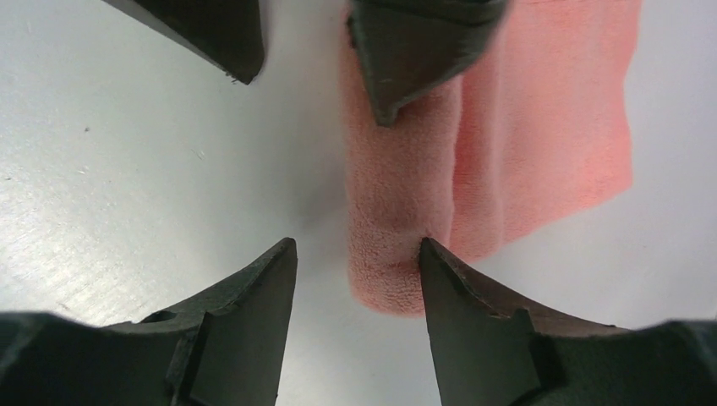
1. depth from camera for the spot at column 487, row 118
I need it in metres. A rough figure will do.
0.16 m
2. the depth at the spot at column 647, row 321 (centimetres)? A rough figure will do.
32 cm
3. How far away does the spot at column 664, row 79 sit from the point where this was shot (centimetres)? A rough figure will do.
23 cm
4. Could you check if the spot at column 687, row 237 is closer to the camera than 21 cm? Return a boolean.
false
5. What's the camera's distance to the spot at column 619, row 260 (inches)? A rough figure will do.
11 in
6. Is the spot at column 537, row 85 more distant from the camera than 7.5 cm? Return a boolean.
true
